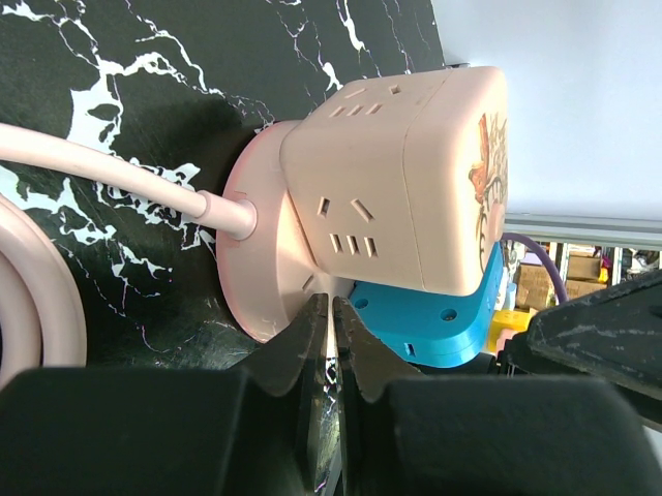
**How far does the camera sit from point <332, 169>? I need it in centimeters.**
Approximately 11.3 centimeters.

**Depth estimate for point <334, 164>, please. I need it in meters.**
Approximately 0.112 meters.

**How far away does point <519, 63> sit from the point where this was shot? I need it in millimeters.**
Approximately 392 millimeters.

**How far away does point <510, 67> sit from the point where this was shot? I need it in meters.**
Approximately 0.399 meters.

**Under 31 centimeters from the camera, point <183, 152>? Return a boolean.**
True

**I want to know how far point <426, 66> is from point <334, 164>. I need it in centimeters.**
Approximately 24.3 centimeters.

